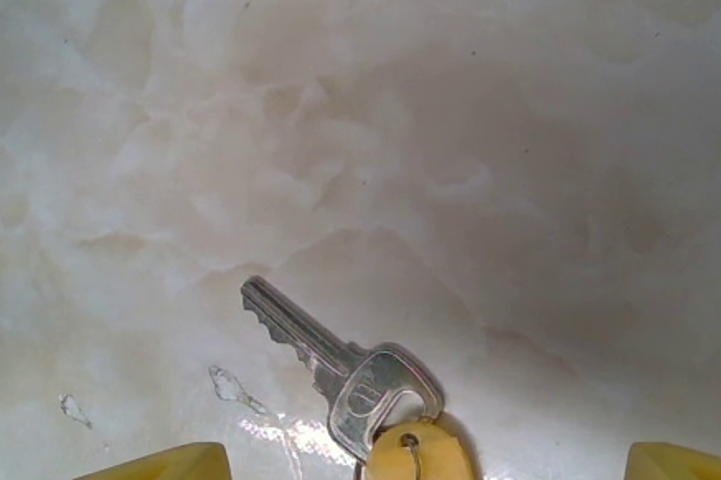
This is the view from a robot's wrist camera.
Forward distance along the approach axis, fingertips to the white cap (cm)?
white cap not found
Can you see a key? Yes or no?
yes
